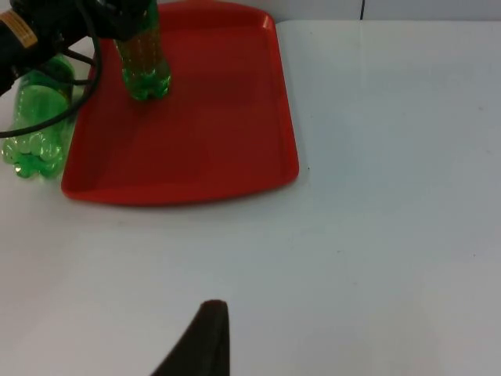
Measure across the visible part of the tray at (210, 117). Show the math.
Physical size ≈ 25.9 cm
Edge pixels: (77, 121), (285, 86)
Size in the image = √((285 - 77)² + (121 - 86)²) = 211 px
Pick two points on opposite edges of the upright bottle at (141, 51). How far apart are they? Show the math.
Physical size ≈ 4.9 cm
Edge pixels: (121, 56), (161, 48)
Size in the image = √((161 - 121)² + (56 - 48)²) = 41 px
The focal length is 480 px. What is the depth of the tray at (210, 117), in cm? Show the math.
Depth = focal length × physical size / size in the image = 480 × 25.9 / 211 = 58.9 cm
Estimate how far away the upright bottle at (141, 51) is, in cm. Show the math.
Depth = focal length × physical size / size in the image = 480 × 4.9 / 41 = 57.4 cm
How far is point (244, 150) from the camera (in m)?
0.546
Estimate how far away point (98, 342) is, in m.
0.407
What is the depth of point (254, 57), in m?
0.665
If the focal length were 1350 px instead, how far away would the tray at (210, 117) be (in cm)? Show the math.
Depth = focal length × physical size / size in the image = 1350 × 25.9 / 211 = 165.7 cm
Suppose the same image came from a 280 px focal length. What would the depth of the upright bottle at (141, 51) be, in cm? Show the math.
Depth = focal length × physical size / size in the image = 280 × 4.9 / 41 = 33.5 cm
